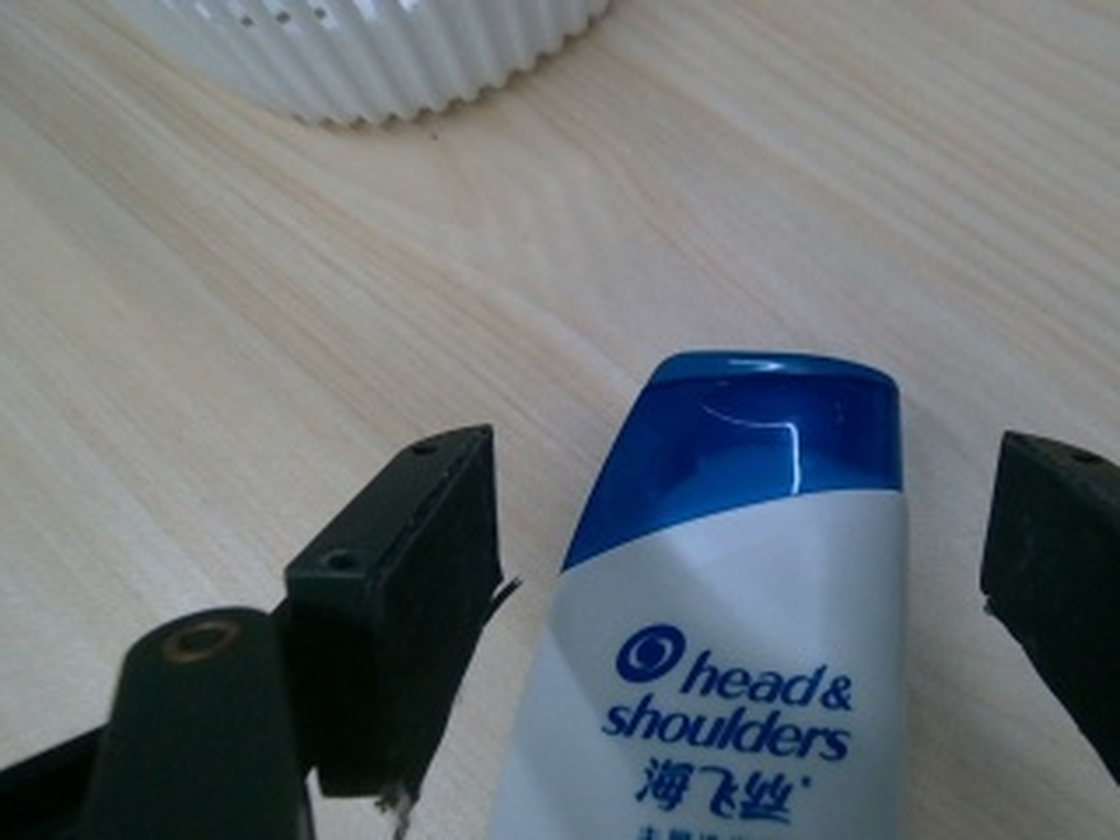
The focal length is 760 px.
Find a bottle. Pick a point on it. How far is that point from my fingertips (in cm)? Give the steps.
Where the fingertips would meet: at (727, 464), depth ~ 11.2 cm
Bottle: at (712, 719), depth ~ 10.0 cm
Ahead = object depth - fingertip depth = 10.0 - 11.2 = -1.2 cm
Right of the fingertips ~ -0.3 cm
Down from the fingertips ~ 3.3 cm
Total distance = sqrt(ahead**2 + right**2 + down**2) = sqrt((-1.2)**2 + (-0.3)**2 + 3.3**2) = 3.5 cm
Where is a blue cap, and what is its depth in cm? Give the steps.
Location: (757, 428)
Edge pixels: (602, 466), (898, 395)
Apparent span = sqrt((898 - 602)**2 + (466 - 395)**2) = 304 px
Actual span ~ 4.8 cm
Depth = focal length * actual span / apparent span = 760 * 4.8 / 304 = 12.0 cm
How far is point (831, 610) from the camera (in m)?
0.10
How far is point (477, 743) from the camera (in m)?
0.13
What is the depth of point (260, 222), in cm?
17.0
